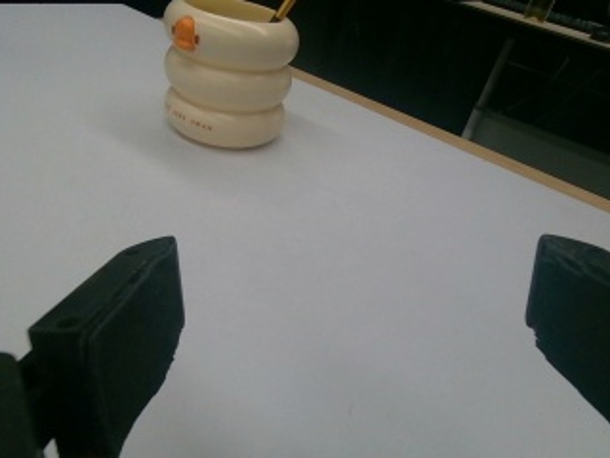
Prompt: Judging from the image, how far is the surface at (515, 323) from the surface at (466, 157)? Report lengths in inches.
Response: 9.5 inches.

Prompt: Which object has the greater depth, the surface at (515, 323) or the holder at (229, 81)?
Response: The holder at (229, 81).

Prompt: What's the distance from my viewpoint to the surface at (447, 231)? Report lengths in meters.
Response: 0.309 meters.

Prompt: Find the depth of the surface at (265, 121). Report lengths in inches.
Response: 13.5 inches.

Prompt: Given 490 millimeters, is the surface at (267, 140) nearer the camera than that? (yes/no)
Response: Yes.

